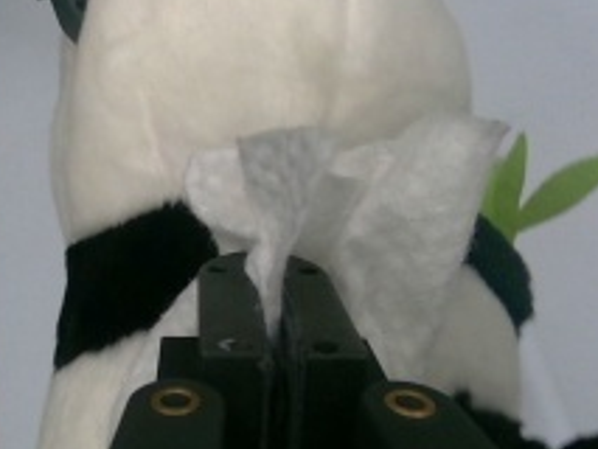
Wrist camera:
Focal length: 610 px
Under 300 millimetres from the camera, the wipe seen at (346, 186)? Reply YES or NO.

YES.

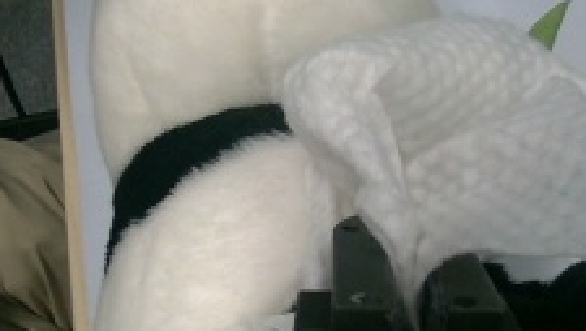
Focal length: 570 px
Under 2000 millimetres from the camera, pixel (27, 11)? Reply YES or NO.

YES.

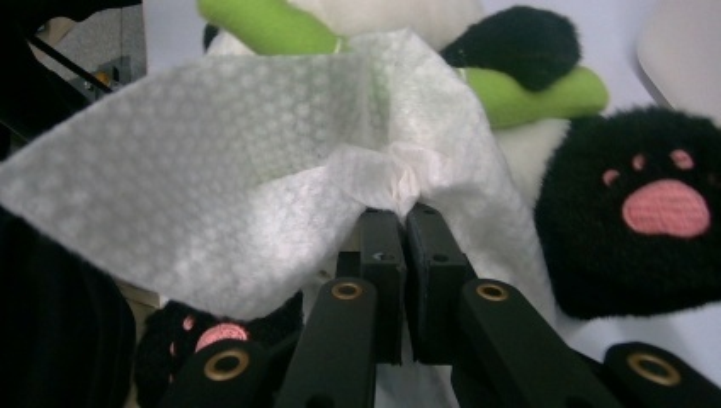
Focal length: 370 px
Under 300 millimetres from the camera, the white wipe seen at (255, 160)? Reply YES or NO.

YES.

